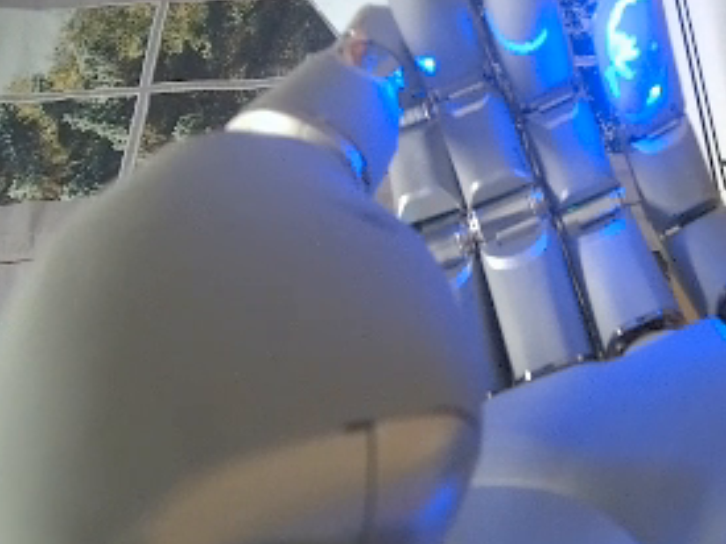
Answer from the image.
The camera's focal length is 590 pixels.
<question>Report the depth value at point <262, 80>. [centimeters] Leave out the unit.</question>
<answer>64.3</answer>
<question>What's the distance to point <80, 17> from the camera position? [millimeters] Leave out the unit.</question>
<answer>716</answer>
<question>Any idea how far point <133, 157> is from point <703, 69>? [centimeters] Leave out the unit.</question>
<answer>53.9</answer>
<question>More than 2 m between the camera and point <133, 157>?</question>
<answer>no</answer>
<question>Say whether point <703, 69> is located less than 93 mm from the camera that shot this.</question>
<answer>no</answer>
